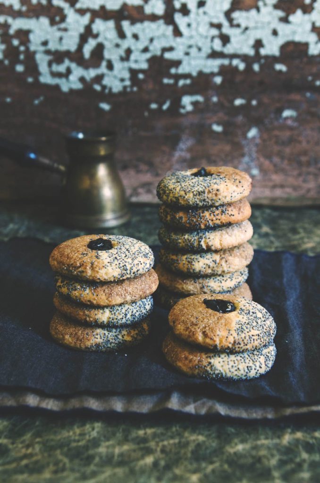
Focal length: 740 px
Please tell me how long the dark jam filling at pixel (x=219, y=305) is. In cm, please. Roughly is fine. 2
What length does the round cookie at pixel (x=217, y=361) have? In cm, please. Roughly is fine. 6
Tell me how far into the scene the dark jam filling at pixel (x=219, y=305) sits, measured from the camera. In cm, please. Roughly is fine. 42
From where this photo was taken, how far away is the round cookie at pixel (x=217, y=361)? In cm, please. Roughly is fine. 40
